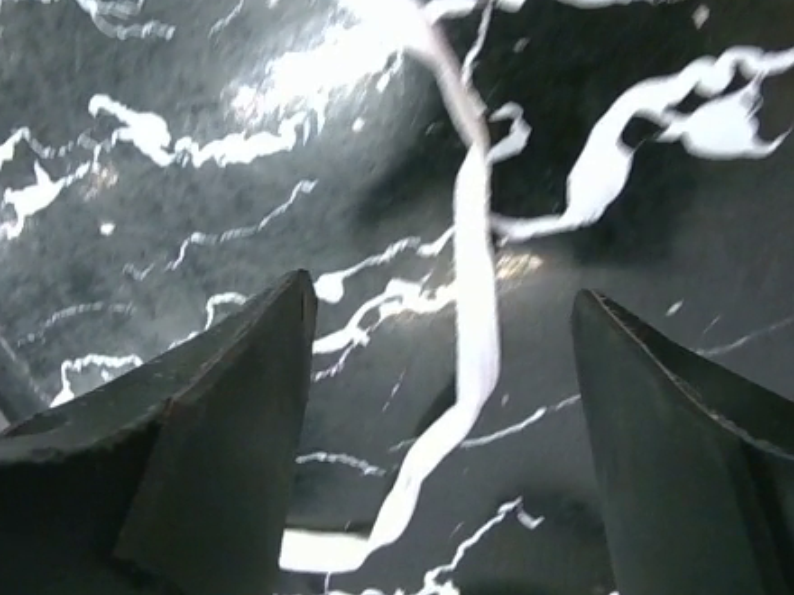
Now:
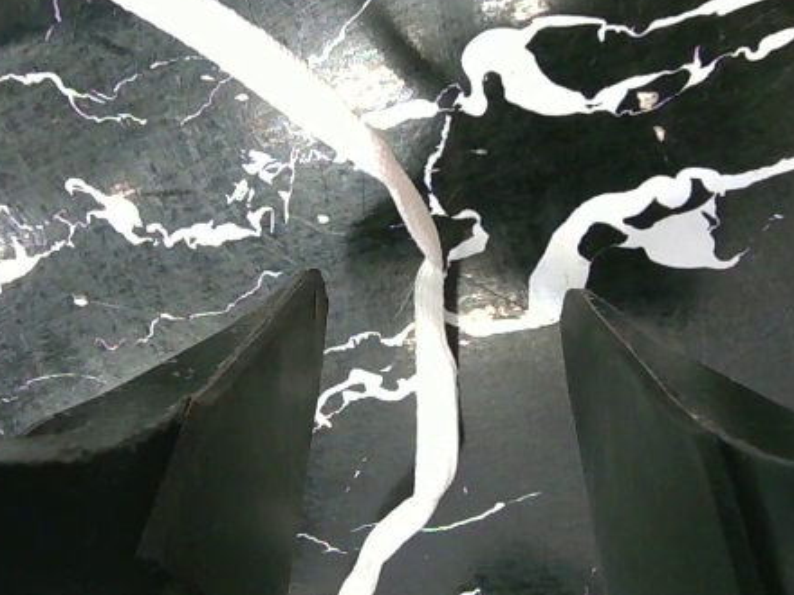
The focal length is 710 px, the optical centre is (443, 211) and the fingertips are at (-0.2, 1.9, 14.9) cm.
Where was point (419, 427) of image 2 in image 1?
[459, 338]
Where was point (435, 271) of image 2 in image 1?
[475, 172]
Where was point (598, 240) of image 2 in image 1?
[639, 131]
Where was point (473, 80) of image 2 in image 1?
out of view
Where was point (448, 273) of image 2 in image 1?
[488, 173]
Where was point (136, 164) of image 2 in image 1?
[163, 78]
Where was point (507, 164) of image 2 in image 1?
[547, 56]
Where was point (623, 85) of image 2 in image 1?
out of view
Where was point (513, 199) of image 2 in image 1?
[553, 92]
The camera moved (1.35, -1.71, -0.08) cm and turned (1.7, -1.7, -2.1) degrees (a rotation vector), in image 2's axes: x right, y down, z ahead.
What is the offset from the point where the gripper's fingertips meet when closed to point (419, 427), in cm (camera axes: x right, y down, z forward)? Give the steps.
In image 1: (459, 338)
Lens distortion: small
With the camera's turn undone = (459, 338) rotated by (-1.7, 1.7, 2.1) degrees = (475, 361)
Shift in y = 361 - 427 = -66 px
Pixels from centre = 361 - 211 = 150 px
Depth = (focal length × move down - pixels from centre × move ahead) / shift = (710 × (-1.71) - 150 × (-0.08)) / (-66) = (-1214.1 - (-12)) / (-66) = -1202.1 / (-66) = 18.2 cm
Right of the camera = (x - centre x) × depth / focal length = (419 - 443) × 18.2 / 710 = -0.6 cm
Down from the camera = (y - centre y) × depth / focal length = (427 - 211) × 18.2 / 710 = 5.5 cm
Offset = (right, down, depth) - fingertips = (-0.6, 5.5, 18.2) - (-0.2, 1.9, 14.9) = (-0.4, 3.6, 3.3) cm
Would closing now pinch that exact spot? no
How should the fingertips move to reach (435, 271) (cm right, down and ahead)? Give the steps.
In image 1: (475, 172)
Lens distortion: small
With the camera's turn undone = (475, 172) rotated by (-1.7, 1.7, 2.1) degrees = (497, 195)
Shift in y = 195 - 271 = -76 px
Pixels from centre = 195 - 211 = -16 px
Depth = (focal length × move down - pixels from centre × move ahead) / shift = (710 × (-1.71) - (-16) × (-0.08)) / (-76) = (-1214.1 - 1.28) / (-76) = -1215.38 / (-76) = 16.0 cm
Right of the camera = (x - centre x) × depth / focal length = (435 - 443) × 16.0 / 710 = -0.2 cm
Down from the camera = (y - centre y) × depth / focal length = (271 - 211) × 16.0 / 710 = 1.4 cm
Offset = (right, down, depth) - fingertips = (-0.2, 1.4, 16.0) - (-0.2, 1.9, 14.9) = (0.0, -0.5, 1.1) cm
Would closing now pinch that exact spot? maybe
